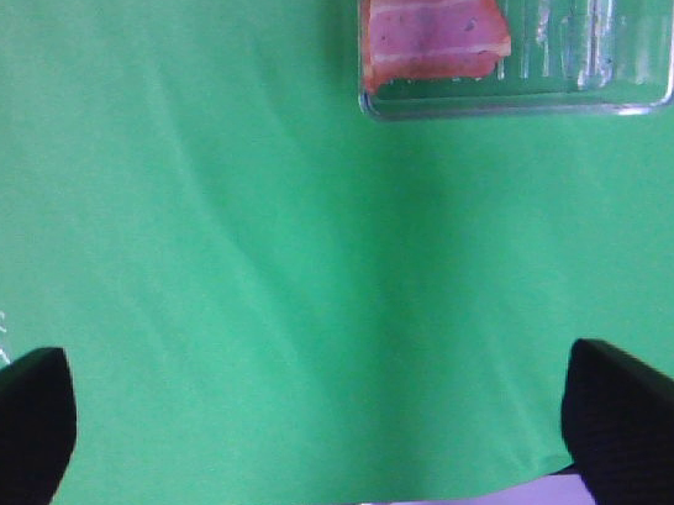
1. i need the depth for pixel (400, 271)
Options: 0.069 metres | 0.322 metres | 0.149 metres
0.322 metres
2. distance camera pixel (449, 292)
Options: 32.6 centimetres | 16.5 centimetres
32.6 centimetres
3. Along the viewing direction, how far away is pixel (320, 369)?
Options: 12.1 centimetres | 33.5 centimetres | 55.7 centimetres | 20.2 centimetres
33.5 centimetres
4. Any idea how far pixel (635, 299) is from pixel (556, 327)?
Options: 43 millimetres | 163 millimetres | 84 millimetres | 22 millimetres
43 millimetres
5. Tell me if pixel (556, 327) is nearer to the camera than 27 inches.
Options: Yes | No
Yes
